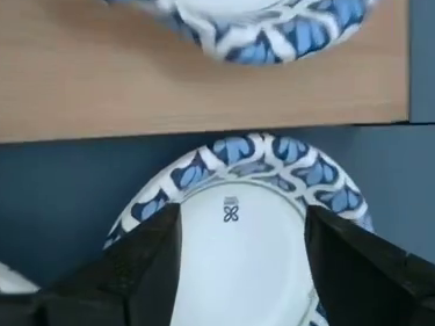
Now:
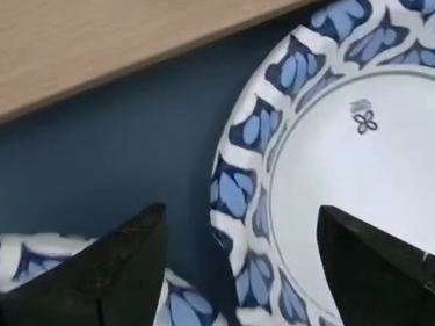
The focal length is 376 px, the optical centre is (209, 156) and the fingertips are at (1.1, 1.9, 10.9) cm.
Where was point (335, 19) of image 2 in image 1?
[229, 150]
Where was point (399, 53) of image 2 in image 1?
[266, 176]
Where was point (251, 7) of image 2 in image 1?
[173, 125]
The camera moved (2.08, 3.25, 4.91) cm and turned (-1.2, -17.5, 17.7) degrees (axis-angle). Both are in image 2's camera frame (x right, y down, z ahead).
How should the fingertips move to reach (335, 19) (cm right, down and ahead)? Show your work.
Match in image 1: (229, 150)
Lens distortion: small
With the camera's turn undone = (229, 150) rotated by (1.2, 17.5, -17.7) degrees = (344, 117)
Disparity in y = 117 - 19 = 98 px
Pixels from centre = 117 - 156 = -39 px
Depth = (focal length * move down - pixels from centre * move ahead) / disparity = (376 * 3.25 - (-39) * 4.91) / 98 = (1222 - (-191.49)) / 98 = 1413.49 / 98 = 14.4 cm
Right of the camera = (x - centre x) * depth / focal length = (335 - 209) * 14.4 / 376 = 4.8 cm
Down from the camera = (y - centre y) * depth / focal length = (19 - 156) * 14.4 / 376 = -5.2 cm
From the fingertips = (right, down, depth) - fingertips = (4.8, -5.2, 14.4) - (1.1, 1.9, 10.9) = (3.7, -7.1, 3.5) cm
Between the fingers? no
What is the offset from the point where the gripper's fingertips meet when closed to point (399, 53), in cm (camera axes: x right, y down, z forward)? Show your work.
Match in image 1: (266, 176)
Lens distortion: small
With the camera's turn undone = (266, 176) rotated by (1.2, 17.5, -17.7) degrees = (394, 131)
Disparity in y = 131 - 53 = 78 px
Pixels from centre = 131 - 156 = -25 px
Depth = (focal length * move down - pixels from centre * move ahead) / disparity = (376 * 3.25 - (-25) * 4.91) / 78 = (1222 - (-122.75)) / 78 = 1344.75 / 78 = 17.2 cm
Right of the camera = (x - centre x) * depth / focal length = (399 - 209) * 17.2 / 376 = 8.7 cm
Down from the camera = (y - centre y) * depth / focal length = (53 - 156) * 17.2 / 376 = -4.7 cm
From the fingertips = (right, down, depth) - fingertips = (8.7, -4.7, 17.2) - (1.1, 1.9, 10.9) = (7.6, -6.6, 6.3) cm
Between the fingers? no
